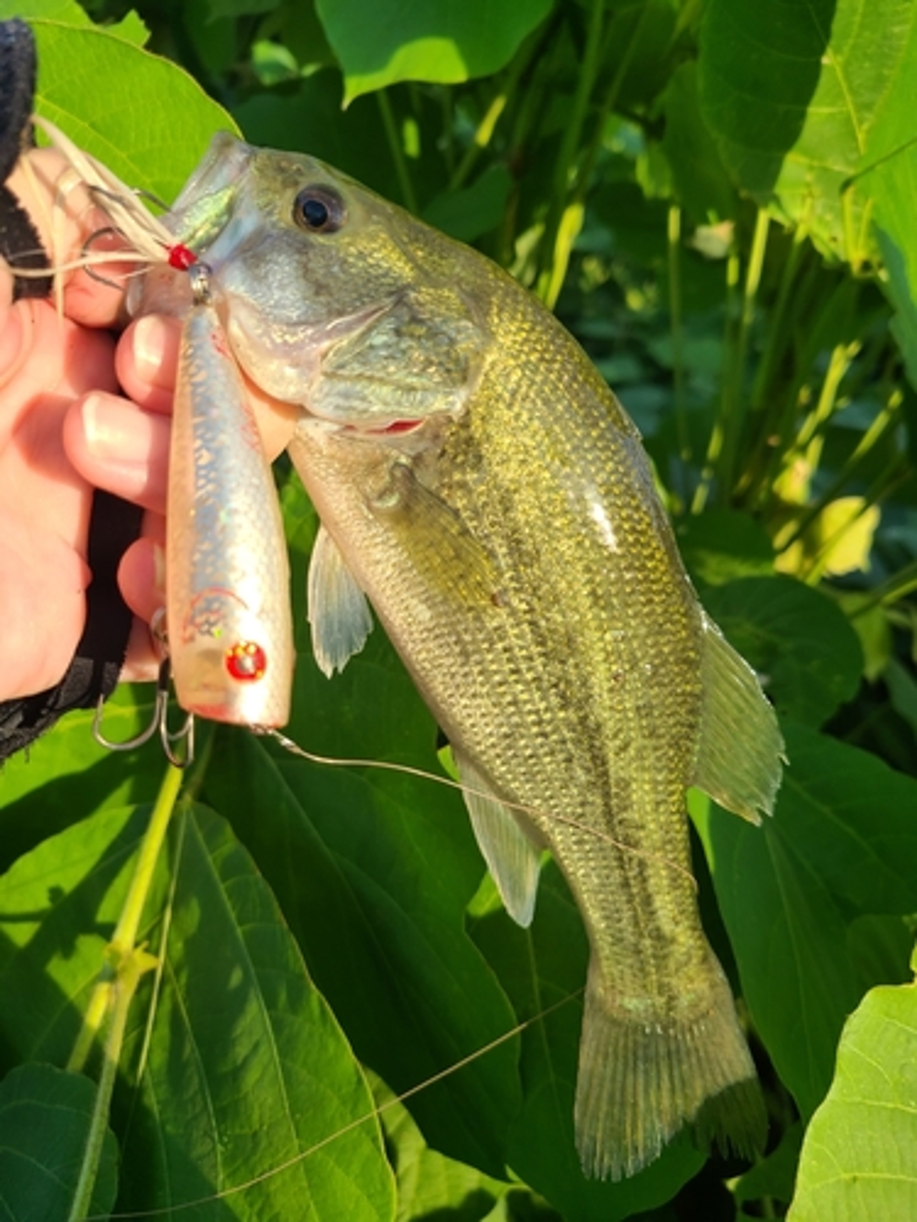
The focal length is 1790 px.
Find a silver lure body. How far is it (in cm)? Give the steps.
Location: (226, 541)
Edges: (201, 292), (240, 722)
Span in pixels = √((240 - 201)² + (722 - 292)²) = 432 px
Real span ≈ 6.4 cm
Distance = focal length × real span / span in pixels = 1790 × 6.4 / 432 = 26.5 cm
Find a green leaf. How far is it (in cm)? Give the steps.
Location: (377, 881)
Edges: (284, 490), (490, 1174)
Span in pixels = √((490 - 284)² + (1174 - 490)²) = 714 px
Real span ≈ 14.0 cm
Distance = focal length × real span / span in pixels = 1790 × 14.0 / 714 = 35.1 cm
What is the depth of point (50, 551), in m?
0.31
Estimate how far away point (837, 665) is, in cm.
43.5
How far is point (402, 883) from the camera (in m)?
0.34
